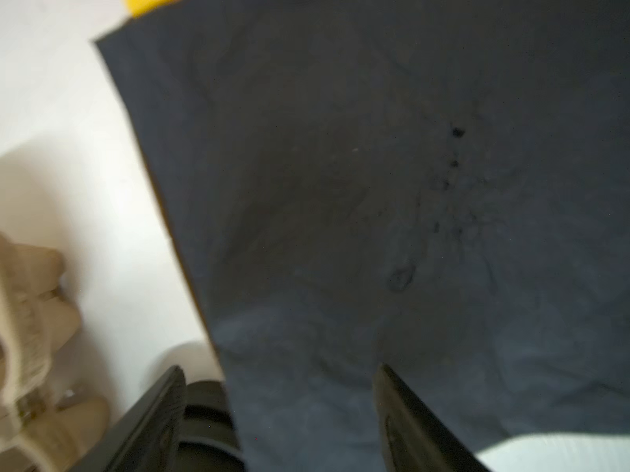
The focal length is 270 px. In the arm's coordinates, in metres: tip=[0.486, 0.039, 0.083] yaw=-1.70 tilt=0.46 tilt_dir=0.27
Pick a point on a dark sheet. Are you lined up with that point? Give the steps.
Dark sheet: pixel (382, 163)
Spot straight below the gripper: (280, 366)
Gap right in the picture: about 0.036 m
Gap up in the picture: about 0.072 m
Picture right, in the arm's axes = (cos(yaw), sin(yaw)) = (cos(-1.70), sin(-1.70)) = (-0.129, -0.992)
Picture up, in the arm's axes = (-sin(yaw), cos(yaw)) = (0.992, -0.129)
Move = gap right * picture right + gap up * picture up = 0.036 * (-0.129, -0.992) + 0.072 * (0.992, -0.129) = (0.067, -0.045) m
New position = tip + move = (0.486, 0.039) + (0.067, -0.045) = (0.553, -0.006) m
Distance to move = sqrt(0.067^2 + (-0.045)^2) = 0.081 m
Lined up (within 0.02 m)? 0.081 >= 0.02, so no
